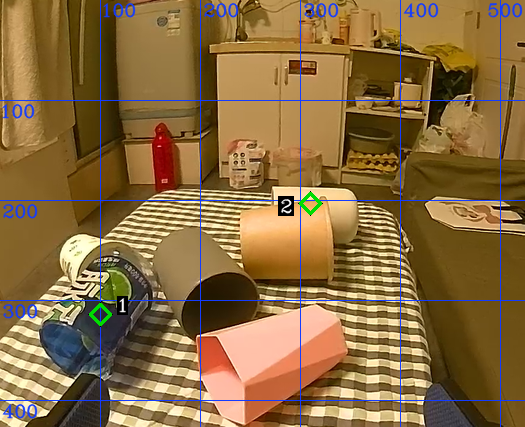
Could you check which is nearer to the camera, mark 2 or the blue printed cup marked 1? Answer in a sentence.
That's the blue printed cup marked 1.

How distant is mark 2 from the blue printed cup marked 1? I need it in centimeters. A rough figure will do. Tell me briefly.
About 23 cm.

